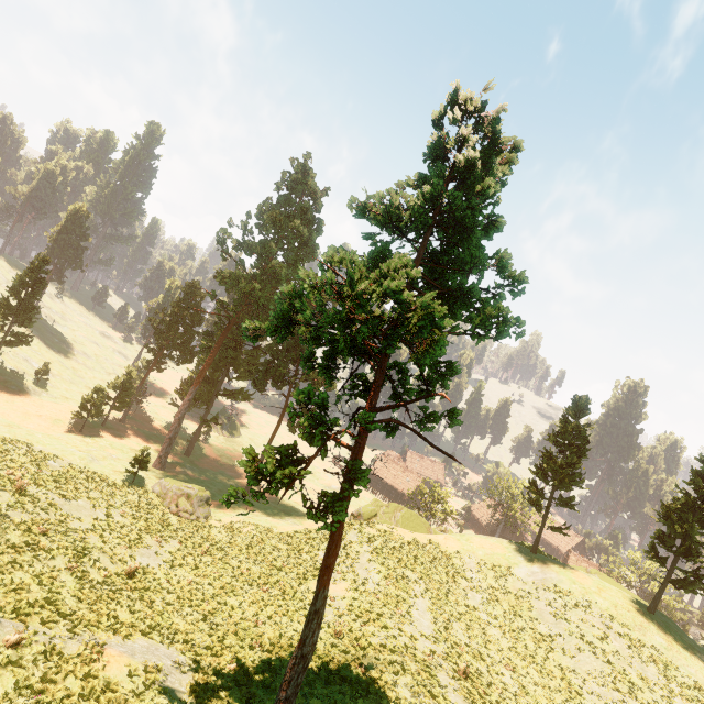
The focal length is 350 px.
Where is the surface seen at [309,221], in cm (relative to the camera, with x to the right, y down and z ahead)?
(-545, -1677, 4528)

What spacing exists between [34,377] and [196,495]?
3874 cm

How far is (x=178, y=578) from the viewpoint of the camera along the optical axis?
20844mm

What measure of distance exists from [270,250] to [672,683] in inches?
1919

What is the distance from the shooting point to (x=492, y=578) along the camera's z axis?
3111 centimetres

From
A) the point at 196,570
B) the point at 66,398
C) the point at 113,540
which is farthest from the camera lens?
the point at 66,398

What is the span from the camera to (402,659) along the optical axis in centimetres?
1742

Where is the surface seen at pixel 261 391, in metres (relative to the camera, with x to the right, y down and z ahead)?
(-12.79, 5.51, 49.62)

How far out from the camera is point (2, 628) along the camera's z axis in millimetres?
10383

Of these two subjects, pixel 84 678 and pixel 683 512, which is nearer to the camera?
pixel 84 678

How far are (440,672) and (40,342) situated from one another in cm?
7875

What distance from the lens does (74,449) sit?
37188 mm

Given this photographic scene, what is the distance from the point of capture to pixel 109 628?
13609 millimetres

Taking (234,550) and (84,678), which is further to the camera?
(234,550)

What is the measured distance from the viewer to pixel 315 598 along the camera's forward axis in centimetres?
1139

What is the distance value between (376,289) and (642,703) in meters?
30.7

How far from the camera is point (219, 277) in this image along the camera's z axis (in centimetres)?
4700

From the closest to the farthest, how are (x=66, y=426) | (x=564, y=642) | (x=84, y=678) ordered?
(x=84, y=678) < (x=564, y=642) < (x=66, y=426)

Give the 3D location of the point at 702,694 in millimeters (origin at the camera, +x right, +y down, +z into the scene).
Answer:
(22690, 22191, 22797)

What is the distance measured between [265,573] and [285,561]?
2.42 metres

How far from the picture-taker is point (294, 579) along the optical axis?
83.0 ft

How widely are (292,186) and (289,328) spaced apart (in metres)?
37.6

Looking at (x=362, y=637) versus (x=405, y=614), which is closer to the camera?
(x=362, y=637)
